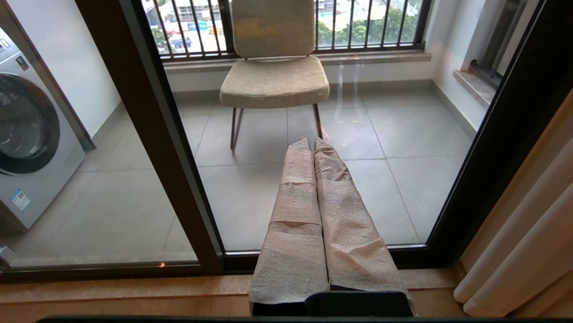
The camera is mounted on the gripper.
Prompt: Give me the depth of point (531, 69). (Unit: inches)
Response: 20.5 in.

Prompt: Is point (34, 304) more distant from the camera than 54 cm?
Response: Yes.

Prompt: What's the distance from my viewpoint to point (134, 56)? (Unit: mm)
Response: 604 mm.

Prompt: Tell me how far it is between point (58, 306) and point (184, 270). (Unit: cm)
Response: 46.6 cm.

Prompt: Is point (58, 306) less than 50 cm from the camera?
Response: No.

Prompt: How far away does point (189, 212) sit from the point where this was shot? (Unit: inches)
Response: 36.7 in.

